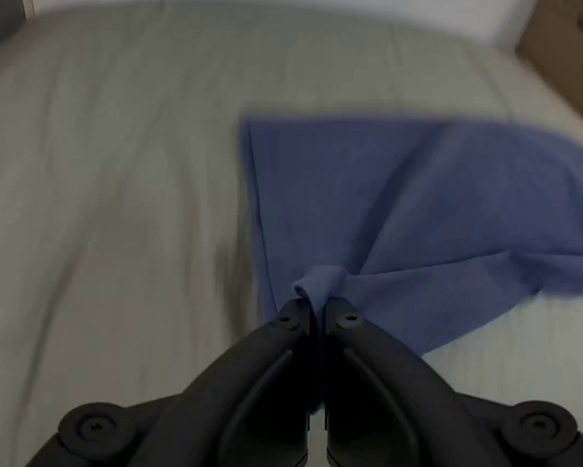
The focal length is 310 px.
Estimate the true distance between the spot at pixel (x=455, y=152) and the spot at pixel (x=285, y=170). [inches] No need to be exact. roughly 7 in
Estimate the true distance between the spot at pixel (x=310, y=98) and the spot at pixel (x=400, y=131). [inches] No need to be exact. roughly 4 in
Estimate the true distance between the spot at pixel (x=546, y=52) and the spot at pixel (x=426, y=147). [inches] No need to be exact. roughly 30 in
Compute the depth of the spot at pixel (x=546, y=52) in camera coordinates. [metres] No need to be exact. roughly 0.57 m
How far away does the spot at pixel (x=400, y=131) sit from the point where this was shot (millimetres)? roughly 316 mm
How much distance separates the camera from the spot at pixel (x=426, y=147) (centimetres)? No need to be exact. roughly 30 cm
